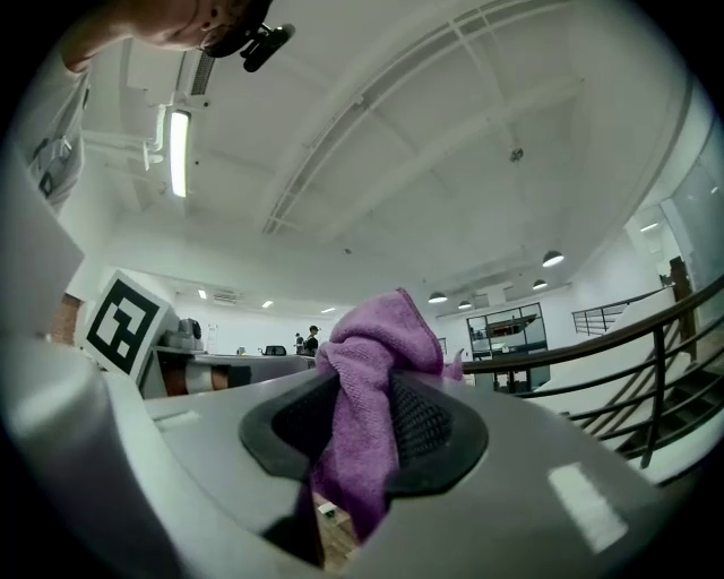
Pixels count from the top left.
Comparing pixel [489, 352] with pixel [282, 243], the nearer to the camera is pixel [282, 243].
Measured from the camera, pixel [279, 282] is 3.28m away.
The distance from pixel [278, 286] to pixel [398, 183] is 2.94m.
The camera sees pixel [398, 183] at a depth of 2.41m.
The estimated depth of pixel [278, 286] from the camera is 3.26m.
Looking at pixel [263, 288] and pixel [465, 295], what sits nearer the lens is pixel [263, 288].
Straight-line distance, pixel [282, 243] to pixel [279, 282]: 0.82m.
